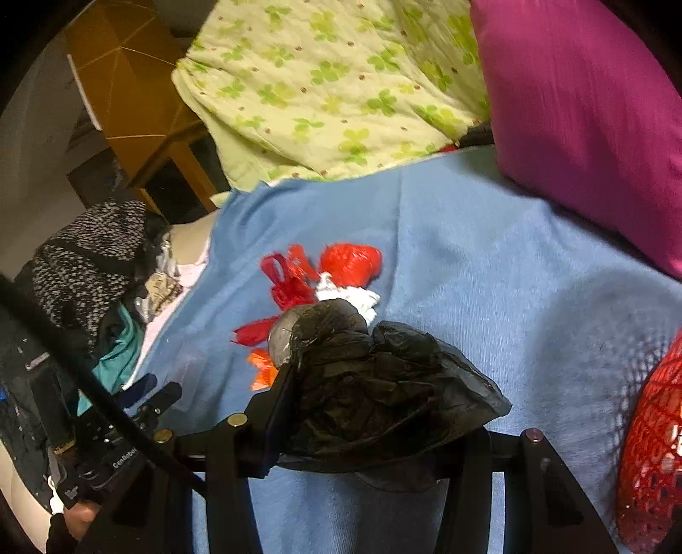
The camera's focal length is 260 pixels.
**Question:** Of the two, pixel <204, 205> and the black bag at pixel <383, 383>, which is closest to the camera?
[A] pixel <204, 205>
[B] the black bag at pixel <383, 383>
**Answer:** B

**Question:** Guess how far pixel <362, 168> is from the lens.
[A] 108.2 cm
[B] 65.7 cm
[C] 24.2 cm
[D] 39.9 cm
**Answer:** B

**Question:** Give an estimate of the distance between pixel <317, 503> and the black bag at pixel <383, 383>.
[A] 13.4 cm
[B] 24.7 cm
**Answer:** A

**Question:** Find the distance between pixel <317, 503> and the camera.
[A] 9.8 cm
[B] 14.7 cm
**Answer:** B

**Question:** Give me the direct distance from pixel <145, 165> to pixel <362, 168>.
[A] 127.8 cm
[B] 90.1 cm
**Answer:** B

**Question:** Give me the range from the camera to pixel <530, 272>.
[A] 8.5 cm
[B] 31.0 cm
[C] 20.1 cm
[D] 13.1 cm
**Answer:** C

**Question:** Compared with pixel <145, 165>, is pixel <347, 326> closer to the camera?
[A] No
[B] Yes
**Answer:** B

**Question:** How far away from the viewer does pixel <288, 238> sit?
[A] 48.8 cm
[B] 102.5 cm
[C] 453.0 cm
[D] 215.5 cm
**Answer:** A

